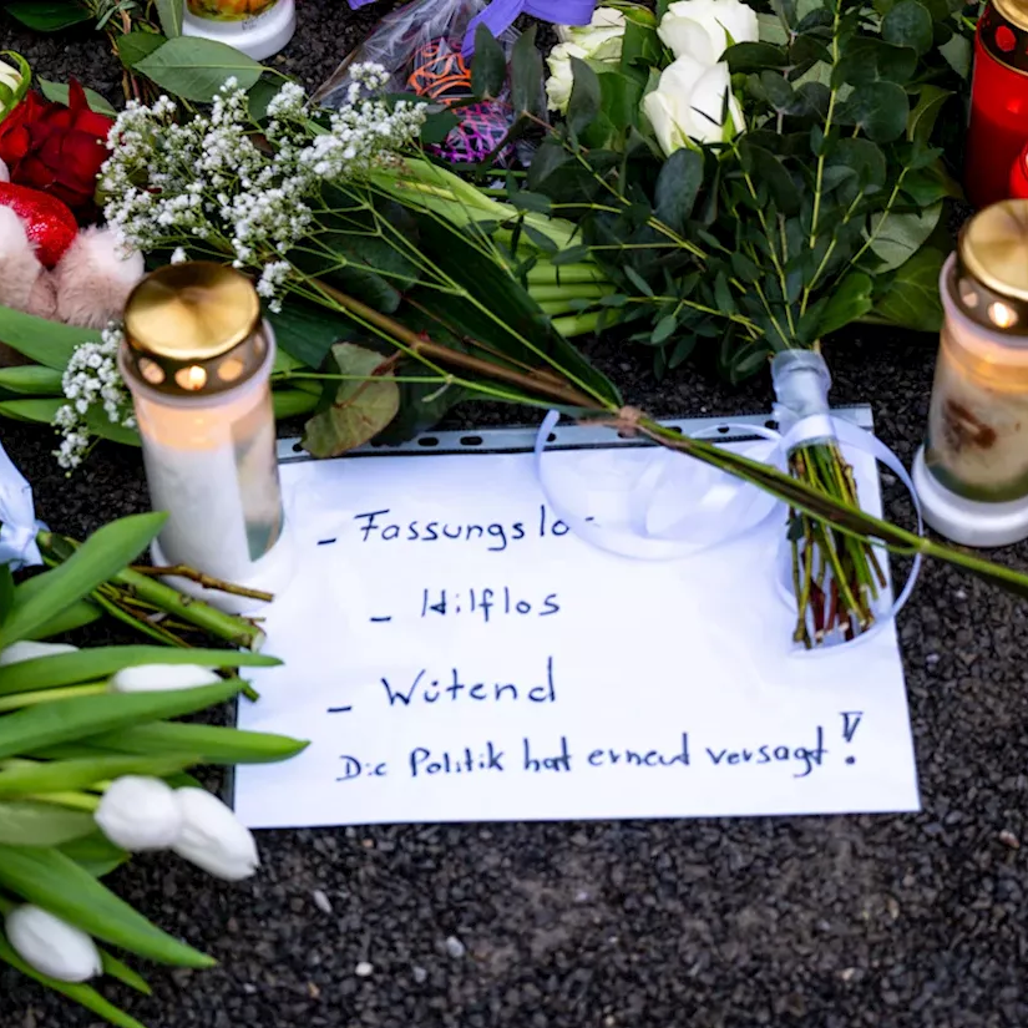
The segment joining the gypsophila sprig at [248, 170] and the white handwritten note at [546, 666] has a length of 29 cm.
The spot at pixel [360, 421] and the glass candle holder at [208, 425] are 12 cm apart.
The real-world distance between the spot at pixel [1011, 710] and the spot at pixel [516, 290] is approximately 32 cm.
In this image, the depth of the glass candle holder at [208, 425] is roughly 137 cm.
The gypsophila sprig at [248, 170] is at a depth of 149 cm.
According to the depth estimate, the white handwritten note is 144 cm from the camera.
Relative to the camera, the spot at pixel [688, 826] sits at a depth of 139 cm.
